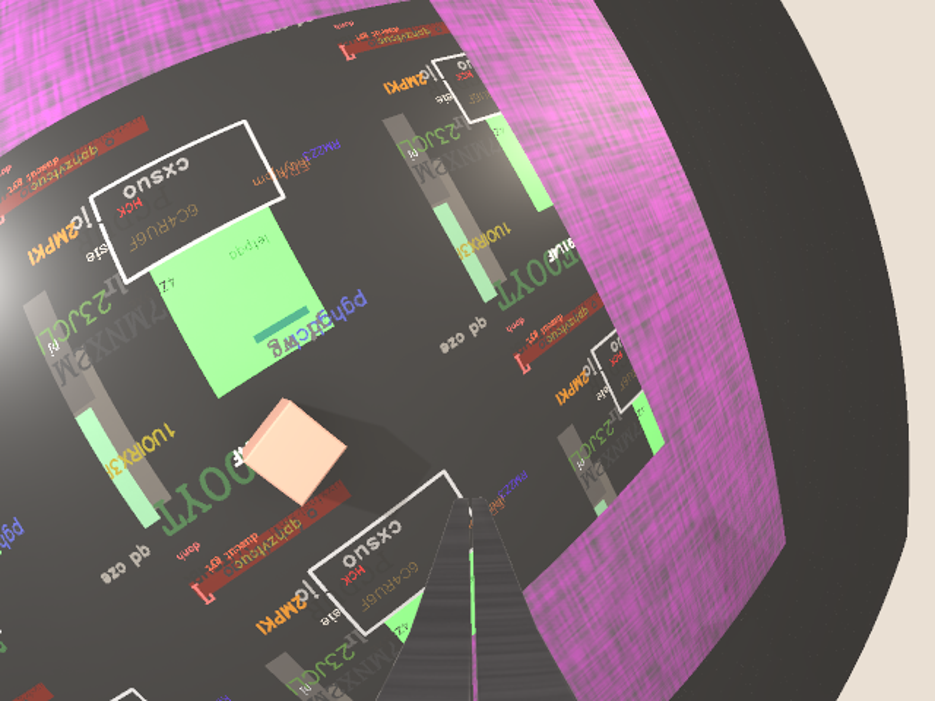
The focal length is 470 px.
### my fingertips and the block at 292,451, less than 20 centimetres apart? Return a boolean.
True

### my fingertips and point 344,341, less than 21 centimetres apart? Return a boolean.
True

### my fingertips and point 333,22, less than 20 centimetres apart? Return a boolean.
False

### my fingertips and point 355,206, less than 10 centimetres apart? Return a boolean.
False

